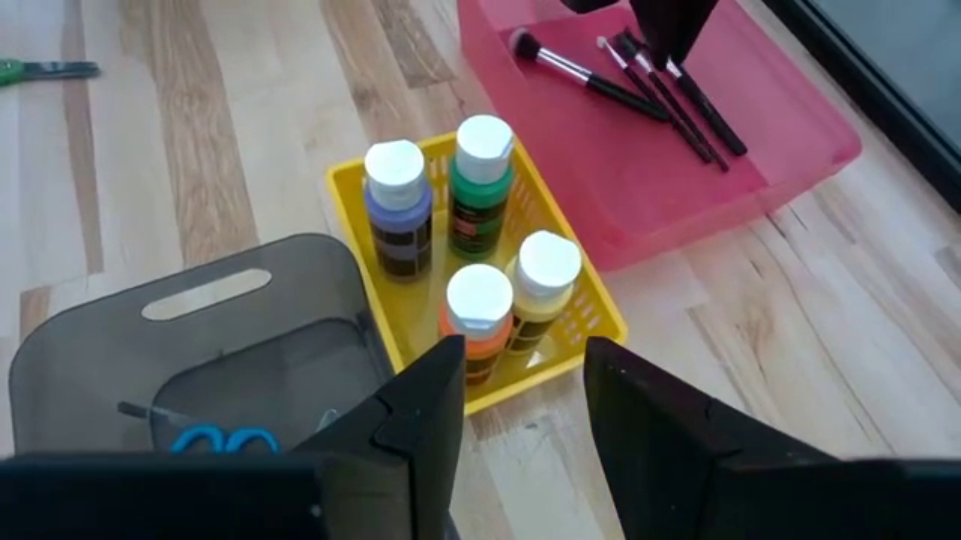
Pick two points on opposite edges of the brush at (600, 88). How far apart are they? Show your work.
Actual size ~ 13.4 cm
Opposite edges: (511, 36), (656, 121)
Size in the image = sqrt((656 - 511)**2 + (121 - 36)**2) = 168 px
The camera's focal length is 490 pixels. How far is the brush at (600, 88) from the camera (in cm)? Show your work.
Depth = focal length * actual size / size in the image = 490 * 13.4 / 168 = 39.1 cm
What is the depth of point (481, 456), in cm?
26.7
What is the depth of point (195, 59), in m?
0.376
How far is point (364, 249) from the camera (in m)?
0.302
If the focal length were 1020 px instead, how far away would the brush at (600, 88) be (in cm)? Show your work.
Depth = focal length * actual size / size in the image = 1020 * 13.4 / 168 = 81.4 cm
